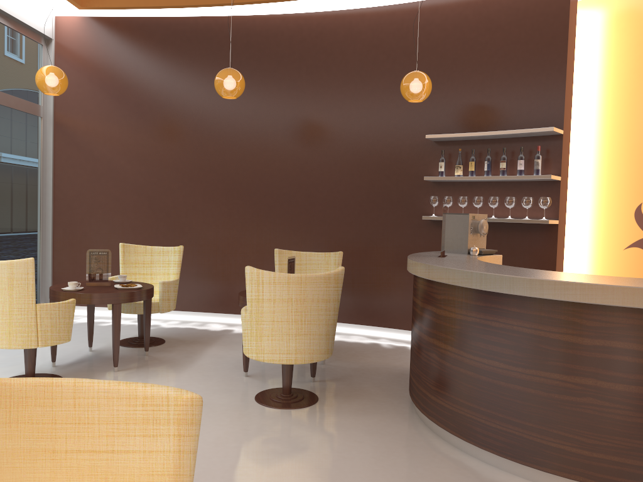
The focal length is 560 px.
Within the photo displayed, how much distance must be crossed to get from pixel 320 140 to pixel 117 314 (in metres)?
3.19

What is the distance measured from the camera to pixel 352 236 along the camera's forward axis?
6592 mm

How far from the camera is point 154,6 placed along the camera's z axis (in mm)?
6783

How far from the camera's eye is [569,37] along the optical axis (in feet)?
17.5

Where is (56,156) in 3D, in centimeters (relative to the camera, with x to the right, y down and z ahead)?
(-340, -109, 716)

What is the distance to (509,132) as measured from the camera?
5459mm

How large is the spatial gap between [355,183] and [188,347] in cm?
264

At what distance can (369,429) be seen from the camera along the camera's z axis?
11.9 feet

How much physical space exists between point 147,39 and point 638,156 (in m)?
5.79

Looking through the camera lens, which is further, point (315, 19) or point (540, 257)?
point (315, 19)

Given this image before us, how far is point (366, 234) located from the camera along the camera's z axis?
6.53 meters

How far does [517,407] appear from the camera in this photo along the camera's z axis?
3.00 meters

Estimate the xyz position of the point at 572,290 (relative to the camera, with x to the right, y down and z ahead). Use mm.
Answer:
(1242, 247, 2758)

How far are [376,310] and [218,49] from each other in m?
3.75

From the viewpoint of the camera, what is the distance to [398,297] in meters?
6.40

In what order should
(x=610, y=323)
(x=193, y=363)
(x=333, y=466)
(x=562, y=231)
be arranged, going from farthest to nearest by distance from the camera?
(x=562, y=231) → (x=193, y=363) → (x=333, y=466) → (x=610, y=323)

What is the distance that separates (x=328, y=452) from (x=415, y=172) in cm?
376

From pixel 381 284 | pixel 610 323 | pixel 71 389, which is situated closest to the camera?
pixel 71 389

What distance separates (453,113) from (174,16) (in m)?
3.67

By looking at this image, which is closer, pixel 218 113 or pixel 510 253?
pixel 510 253

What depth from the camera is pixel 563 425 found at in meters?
2.84

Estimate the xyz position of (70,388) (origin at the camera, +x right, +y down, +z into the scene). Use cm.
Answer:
(-58, 34, 129)

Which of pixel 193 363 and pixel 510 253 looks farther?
pixel 510 253
